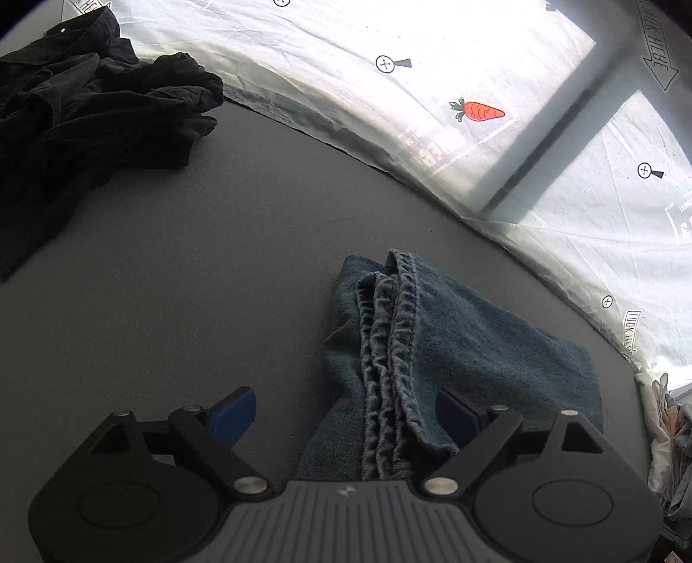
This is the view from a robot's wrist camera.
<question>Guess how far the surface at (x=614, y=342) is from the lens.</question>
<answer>approx. 0.509 m</answer>
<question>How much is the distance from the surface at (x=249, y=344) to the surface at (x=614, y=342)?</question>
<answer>approx. 0.702 m</answer>
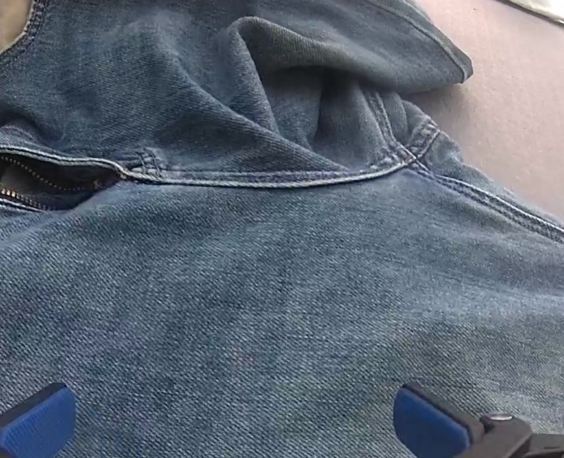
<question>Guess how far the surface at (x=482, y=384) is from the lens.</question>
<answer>approx. 0.181 m</answer>
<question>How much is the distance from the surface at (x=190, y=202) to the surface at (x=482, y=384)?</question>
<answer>approx. 0.144 m</answer>
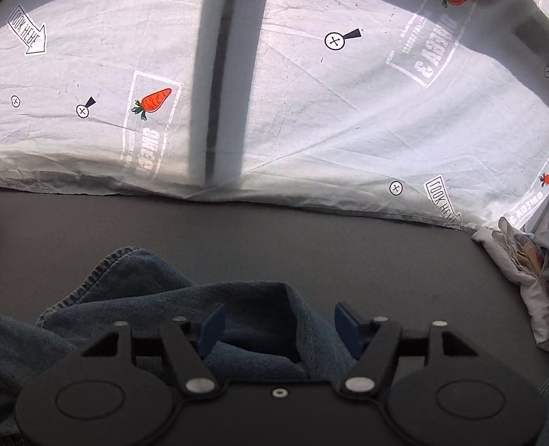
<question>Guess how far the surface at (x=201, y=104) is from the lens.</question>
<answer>approx. 0.354 m</answer>
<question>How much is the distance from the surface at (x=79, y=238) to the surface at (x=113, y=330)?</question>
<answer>approx. 0.326 m</answer>
